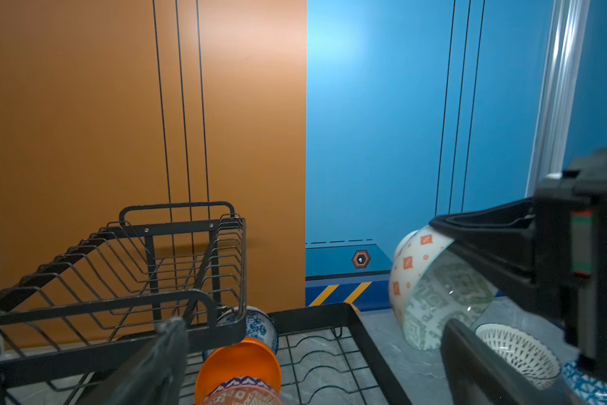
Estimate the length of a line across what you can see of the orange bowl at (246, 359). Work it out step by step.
Physical span ≈ 10.6 cm
Opposite edges: (197, 375), (278, 362)
Span in pixels = √((278 - 197)² + (375 - 362)²) = 82 px
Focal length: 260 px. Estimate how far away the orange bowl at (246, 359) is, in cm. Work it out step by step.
Depth = focal length × physical span / span in pixels = 260 × 10.6 / 82 = 33.6 cm
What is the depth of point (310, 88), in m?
0.54
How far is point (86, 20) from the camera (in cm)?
45.0
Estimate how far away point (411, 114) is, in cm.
58.8
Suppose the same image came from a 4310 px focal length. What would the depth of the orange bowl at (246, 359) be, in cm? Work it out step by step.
Depth = focal length × physical span / span in pixels = 4310 × 10.6 / 82 = 557.1 cm
